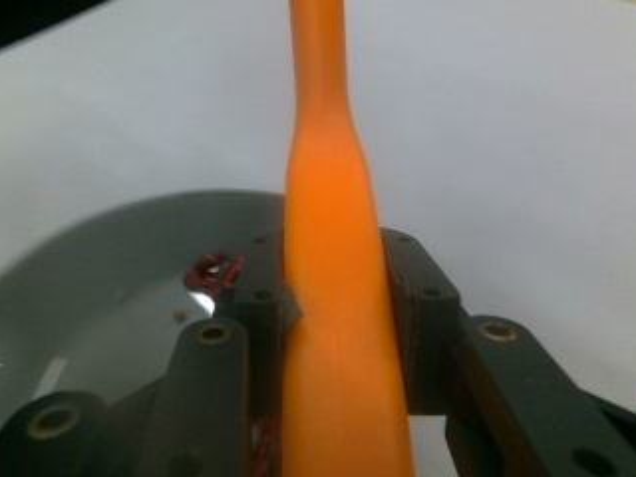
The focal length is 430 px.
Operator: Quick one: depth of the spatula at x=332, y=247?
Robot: 95 millimeters.
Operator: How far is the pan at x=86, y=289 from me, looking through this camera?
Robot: 169 millimeters.
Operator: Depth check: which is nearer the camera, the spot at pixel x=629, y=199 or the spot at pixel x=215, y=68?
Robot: The spot at pixel x=629, y=199.
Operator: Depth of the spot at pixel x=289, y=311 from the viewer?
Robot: 84 millimeters.
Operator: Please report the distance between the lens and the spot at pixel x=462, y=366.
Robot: 72 millimeters.
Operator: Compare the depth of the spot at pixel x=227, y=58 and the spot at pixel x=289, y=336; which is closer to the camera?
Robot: The spot at pixel x=289, y=336.
